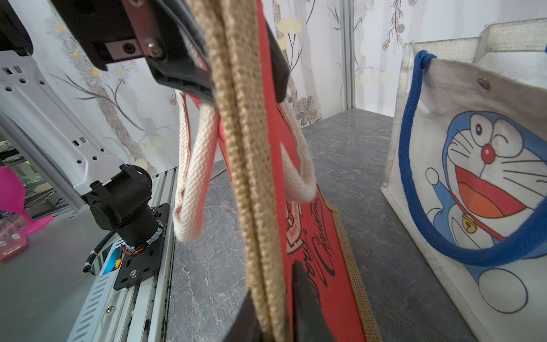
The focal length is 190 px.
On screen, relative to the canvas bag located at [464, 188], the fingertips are lower.
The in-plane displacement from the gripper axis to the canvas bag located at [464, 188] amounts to 19 cm right and 2 cm down.
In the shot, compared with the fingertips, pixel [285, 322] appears lower.
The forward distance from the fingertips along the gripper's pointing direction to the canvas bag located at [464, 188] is 11 cm.
